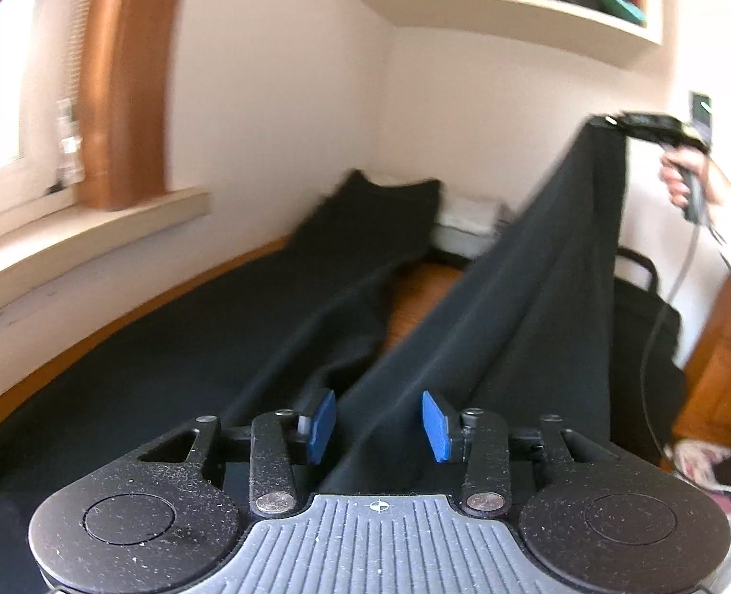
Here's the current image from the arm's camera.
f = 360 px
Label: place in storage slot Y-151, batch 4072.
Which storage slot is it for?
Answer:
It should go in slot Y-151.
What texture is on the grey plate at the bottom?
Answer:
Parallel raised ridges
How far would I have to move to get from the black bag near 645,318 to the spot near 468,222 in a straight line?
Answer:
19.4 in
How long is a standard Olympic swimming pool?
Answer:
50 metres
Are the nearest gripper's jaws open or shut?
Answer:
Open
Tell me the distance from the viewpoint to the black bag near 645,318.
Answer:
24.4 in
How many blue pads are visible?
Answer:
Two blue pads
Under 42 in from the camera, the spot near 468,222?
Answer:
Yes
